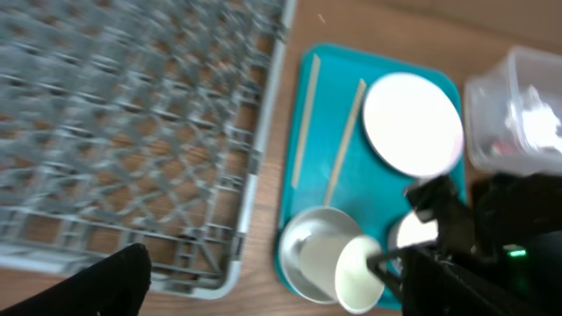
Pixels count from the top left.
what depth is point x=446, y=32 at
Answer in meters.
Approximately 0.589 meters.

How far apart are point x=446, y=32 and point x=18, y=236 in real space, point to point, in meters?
Approximately 0.789 meters.

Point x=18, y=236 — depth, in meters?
Approximately 0.338 meters.

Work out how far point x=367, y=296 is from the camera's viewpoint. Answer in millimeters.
Approximately 304 millimeters.

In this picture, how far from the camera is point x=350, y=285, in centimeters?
Approximately 29.9 centimeters.

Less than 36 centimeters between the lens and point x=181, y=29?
No.

